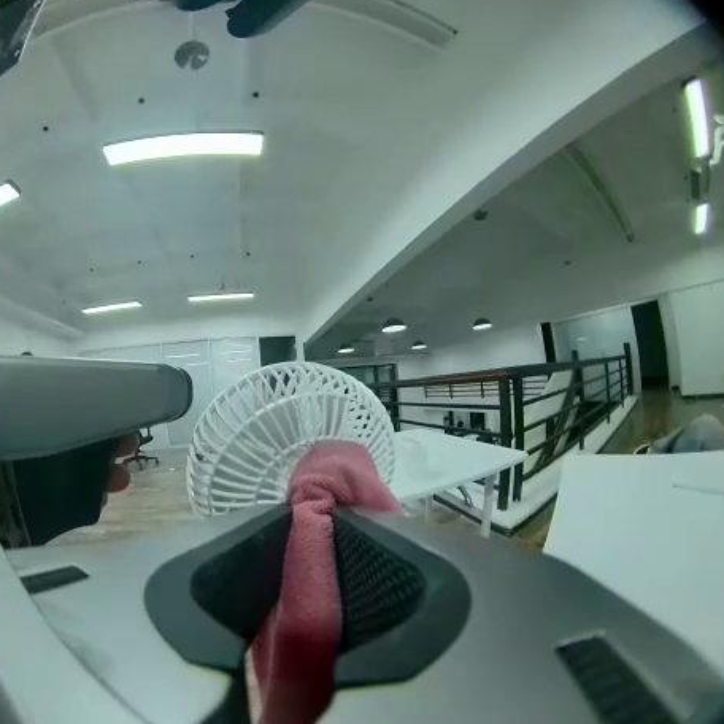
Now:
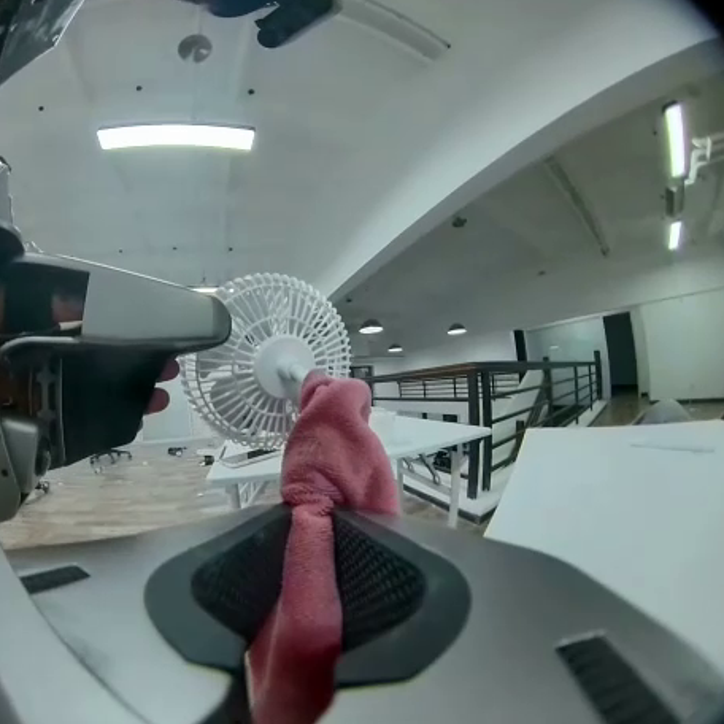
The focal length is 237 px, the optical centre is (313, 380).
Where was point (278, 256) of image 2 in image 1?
[296, 258]
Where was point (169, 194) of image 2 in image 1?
[182, 204]
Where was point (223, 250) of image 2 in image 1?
[240, 255]
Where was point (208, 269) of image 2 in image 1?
[227, 274]
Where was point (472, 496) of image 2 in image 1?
[502, 507]
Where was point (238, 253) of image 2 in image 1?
[256, 257]
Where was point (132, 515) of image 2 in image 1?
[160, 525]
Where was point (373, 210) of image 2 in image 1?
[391, 208]
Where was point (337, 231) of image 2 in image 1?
[354, 231]
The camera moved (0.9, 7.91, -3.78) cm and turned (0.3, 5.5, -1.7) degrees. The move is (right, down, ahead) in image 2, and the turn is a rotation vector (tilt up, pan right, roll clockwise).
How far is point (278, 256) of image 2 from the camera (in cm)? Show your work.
Same point in image 1: (296, 258)
Lens distortion: too large to triangulate
Estimated depth ≈ 441.6 cm
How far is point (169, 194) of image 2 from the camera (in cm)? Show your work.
Same point in image 1: (182, 204)
Lens distortion: too large to triangulate
Estimated depth ≈ 244.7 cm
